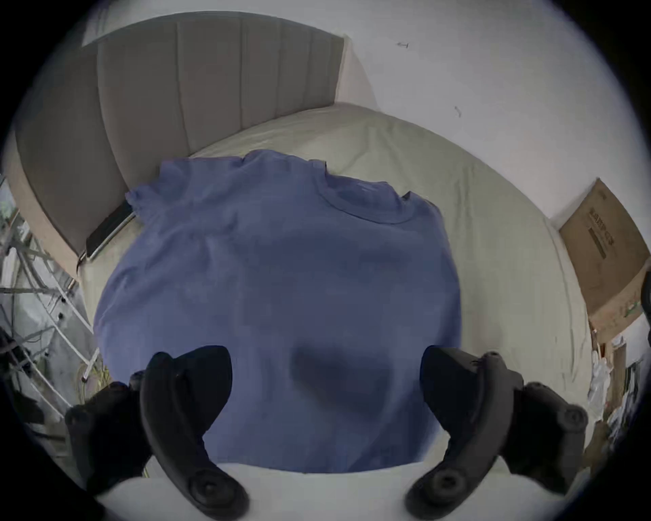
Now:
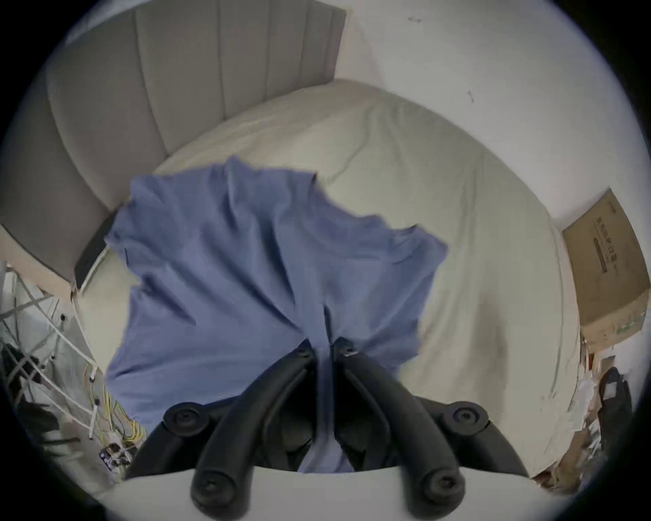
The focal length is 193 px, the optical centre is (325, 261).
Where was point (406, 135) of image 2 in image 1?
[401, 144]
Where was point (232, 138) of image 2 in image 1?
[249, 143]
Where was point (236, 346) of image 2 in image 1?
[253, 299]
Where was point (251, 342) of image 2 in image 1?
[270, 294]
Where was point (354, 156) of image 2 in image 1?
[357, 157]
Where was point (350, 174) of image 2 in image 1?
[355, 169]
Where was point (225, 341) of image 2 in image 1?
[242, 294]
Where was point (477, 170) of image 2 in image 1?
[468, 172]
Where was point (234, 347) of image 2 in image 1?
[250, 299]
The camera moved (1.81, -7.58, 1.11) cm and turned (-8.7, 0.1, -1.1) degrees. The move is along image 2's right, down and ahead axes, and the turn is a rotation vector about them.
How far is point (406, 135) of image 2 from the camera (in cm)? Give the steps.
Same point in image 1: (401, 144)
Lens distortion: too large to triangulate
Depth by eye ≈ 39.4 cm
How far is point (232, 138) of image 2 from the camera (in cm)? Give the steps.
Same point in image 1: (249, 143)
Lens distortion: too large to triangulate
Depth by eye ≈ 30.1 cm
